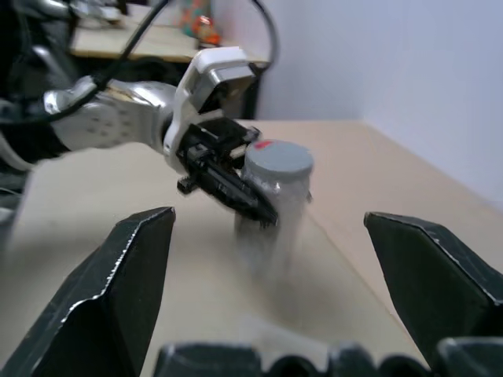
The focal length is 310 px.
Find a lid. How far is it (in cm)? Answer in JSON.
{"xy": [280, 160], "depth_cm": 23.8}
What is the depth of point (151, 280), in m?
0.079
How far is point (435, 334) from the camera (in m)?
0.071
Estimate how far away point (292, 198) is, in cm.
23.6
